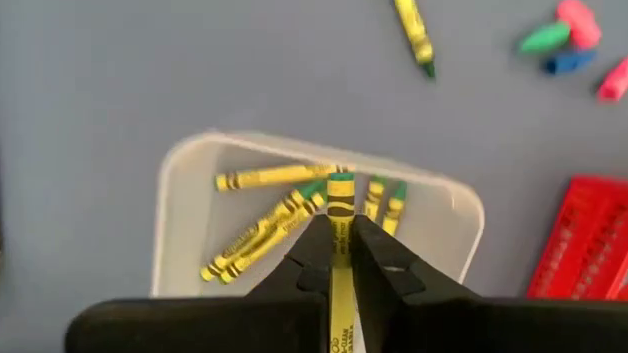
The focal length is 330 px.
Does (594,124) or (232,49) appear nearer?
(232,49)

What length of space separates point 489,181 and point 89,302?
25.8 cm

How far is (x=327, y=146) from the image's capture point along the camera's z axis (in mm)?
183

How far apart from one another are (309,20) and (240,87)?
0.049m

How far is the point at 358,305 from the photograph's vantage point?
0.284 feet

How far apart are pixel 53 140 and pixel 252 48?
0.386 ft

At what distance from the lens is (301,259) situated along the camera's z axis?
0.072 meters

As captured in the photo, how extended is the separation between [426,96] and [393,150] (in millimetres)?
34

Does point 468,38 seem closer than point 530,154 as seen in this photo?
Yes

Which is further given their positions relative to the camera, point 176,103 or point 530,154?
point 530,154

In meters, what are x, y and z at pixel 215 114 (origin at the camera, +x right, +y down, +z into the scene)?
(-0.052, -0.033, 0.173)

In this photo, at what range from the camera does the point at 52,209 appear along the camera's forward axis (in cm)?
18.3

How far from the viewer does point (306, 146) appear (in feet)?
0.597

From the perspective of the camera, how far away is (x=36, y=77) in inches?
6.43

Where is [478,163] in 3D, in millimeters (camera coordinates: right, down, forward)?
(97, -8, 192)

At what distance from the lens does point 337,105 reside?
0.579 ft

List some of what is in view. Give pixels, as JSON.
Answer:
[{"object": "clear tray", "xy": [180, 197]}]

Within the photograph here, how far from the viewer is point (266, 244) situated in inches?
7.40
